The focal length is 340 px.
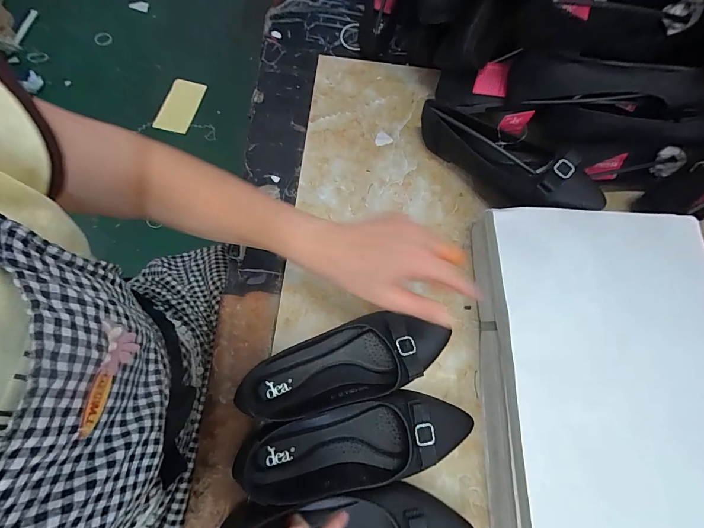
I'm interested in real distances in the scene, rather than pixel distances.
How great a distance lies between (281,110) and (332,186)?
0.167 metres

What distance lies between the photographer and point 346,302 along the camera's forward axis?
438 mm

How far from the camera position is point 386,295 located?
0.961ft

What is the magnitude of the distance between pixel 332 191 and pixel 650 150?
1.523 feet

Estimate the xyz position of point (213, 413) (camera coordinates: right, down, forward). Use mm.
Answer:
(-161, 174, 397)

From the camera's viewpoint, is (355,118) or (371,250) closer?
(371,250)

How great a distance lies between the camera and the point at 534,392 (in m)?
0.362

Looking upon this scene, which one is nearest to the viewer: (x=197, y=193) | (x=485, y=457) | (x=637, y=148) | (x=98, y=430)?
(x=98, y=430)

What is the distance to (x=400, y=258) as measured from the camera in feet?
0.921

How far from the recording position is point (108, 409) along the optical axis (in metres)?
0.243

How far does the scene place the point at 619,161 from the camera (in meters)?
0.507

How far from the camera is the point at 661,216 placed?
419mm

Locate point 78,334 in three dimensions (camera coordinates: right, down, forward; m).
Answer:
(-0.170, 0.044, 0.211)

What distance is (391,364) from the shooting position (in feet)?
1.343

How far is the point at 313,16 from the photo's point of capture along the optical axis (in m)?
0.630

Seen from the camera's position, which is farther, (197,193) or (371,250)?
(197,193)

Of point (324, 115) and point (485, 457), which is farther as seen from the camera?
point (324, 115)

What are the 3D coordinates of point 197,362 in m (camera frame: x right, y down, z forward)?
(-0.198, 0.126, 0.434)

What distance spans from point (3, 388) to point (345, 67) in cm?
58.4

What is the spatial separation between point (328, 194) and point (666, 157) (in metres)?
0.495

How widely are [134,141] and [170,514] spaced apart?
1.258 ft

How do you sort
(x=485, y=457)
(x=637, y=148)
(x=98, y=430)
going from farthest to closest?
(x=637, y=148) > (x=485, y=457) > (x=98, y=430)

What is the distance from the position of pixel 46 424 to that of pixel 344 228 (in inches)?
9.15
